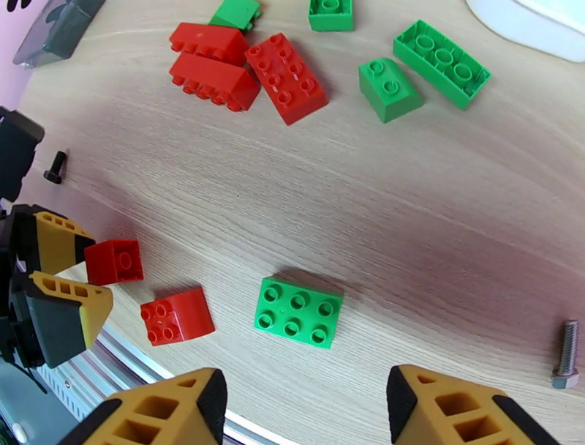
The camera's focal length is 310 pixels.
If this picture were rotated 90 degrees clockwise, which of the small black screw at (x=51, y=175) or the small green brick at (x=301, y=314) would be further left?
the small green brick
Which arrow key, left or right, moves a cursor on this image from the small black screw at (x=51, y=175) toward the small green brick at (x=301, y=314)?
right
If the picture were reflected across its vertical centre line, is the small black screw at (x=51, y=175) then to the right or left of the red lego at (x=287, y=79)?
right
